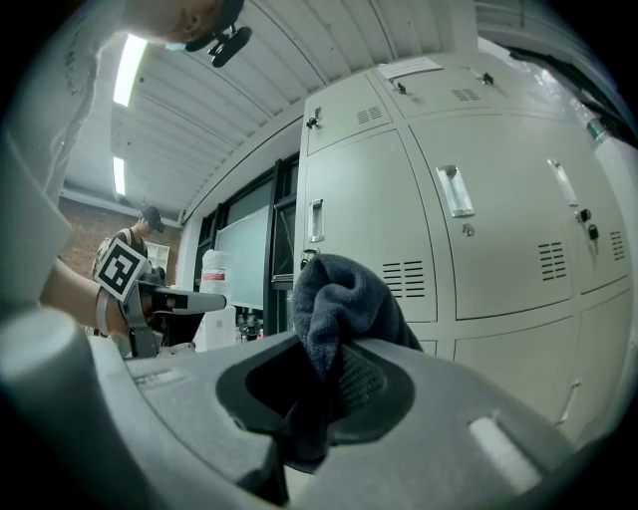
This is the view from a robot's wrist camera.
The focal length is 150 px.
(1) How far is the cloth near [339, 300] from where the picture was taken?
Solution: The depth is 3.5 in.
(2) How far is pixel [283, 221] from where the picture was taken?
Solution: The depth is 61.1 in.
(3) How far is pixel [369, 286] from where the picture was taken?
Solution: The depth is 3.6 in.
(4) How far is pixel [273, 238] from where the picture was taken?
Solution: The depth is 59.2 in.
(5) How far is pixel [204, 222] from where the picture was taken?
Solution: The depth is 122.8 in.
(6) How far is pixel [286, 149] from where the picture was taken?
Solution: The depth is 63.5 in.
